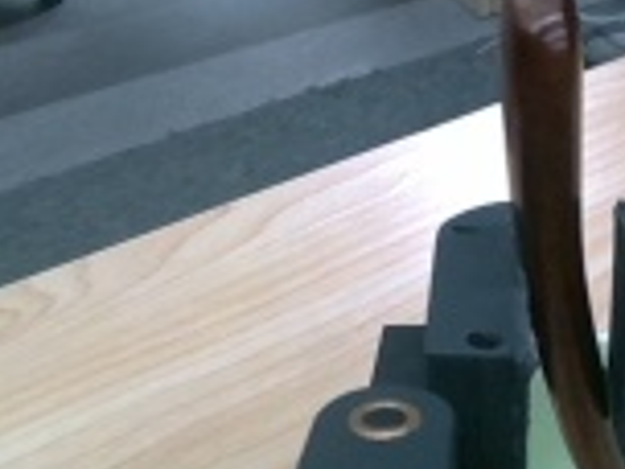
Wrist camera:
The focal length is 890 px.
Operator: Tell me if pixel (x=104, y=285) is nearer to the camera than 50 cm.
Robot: Yes.
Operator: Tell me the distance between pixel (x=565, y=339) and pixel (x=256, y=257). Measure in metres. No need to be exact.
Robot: 0.26 m.
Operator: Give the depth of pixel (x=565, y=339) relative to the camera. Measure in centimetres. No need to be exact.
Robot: 8 cm.
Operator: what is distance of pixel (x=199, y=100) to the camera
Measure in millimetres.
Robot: 1548 mm.
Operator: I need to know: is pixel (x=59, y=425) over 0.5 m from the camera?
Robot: No.
